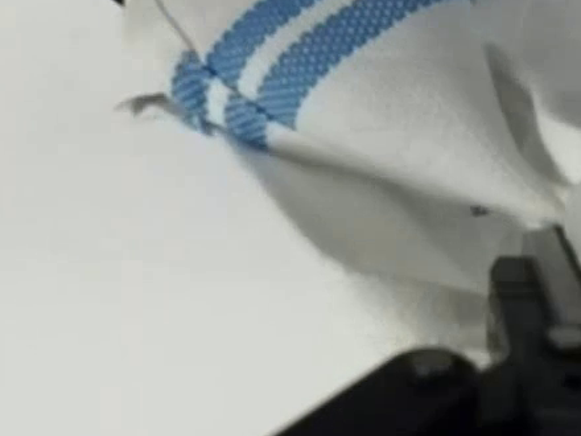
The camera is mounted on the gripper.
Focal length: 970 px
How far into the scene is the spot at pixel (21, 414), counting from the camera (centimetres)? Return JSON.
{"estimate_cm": 77.2}
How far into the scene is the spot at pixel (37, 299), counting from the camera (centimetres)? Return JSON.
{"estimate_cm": 67.6}
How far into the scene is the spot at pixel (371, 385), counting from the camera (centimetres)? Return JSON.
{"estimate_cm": 11.9}
